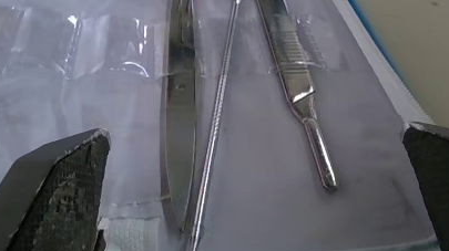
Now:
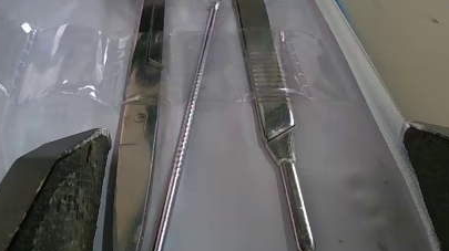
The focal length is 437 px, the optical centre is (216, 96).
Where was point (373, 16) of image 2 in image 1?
[379, 1]
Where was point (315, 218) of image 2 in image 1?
[336, 161]
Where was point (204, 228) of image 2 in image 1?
[242, 173]
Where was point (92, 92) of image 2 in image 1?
[136, 67]
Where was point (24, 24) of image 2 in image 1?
[71, 17]
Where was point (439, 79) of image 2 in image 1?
[440, 52]
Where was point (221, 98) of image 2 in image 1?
[249, 72]
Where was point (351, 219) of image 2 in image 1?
[368, 163]
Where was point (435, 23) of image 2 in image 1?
[435, 6]
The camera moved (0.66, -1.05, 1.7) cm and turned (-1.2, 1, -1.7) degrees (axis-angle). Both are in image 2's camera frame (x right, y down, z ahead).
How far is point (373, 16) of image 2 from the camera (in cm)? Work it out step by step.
In image 1: (379, 1)
Lens distortion: small
Corrected for the turn = (379, 1) rotated by (1.2, -1, 1.7) degrees = (374, -3)
Parallax in y = -3 - 16 = -19 px
Pixels from centre = -3 - 96 = -99 px
Depth = (focal length * move down - pixels from centre * move ahead) / parallax = (437 * (-1.05) - (-99) * 1.7) / (-19) = (-458.85 - (-168.3)) / (-19) = -290.55 / (-19) = 15.3 cm
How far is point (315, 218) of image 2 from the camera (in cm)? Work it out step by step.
In image 1: (336, 161)
Lens distortion: small
Corrected for the turn = (336, 161) rotated by (1.2, -1, 1.7) degrees = (326, 155)
Parallax in y = 155 - 218 = -63 px
Pixels from centre = 155 - 96 = 59 px
Depth = (focal length * move down - pixels from centre * move ahead) / parallax = (437 * (-1.05) - 59 * 1.7) / (-63) = (-458.85 - 100.3) / (-63) = -559.15 / (-63) = 8.9 cm
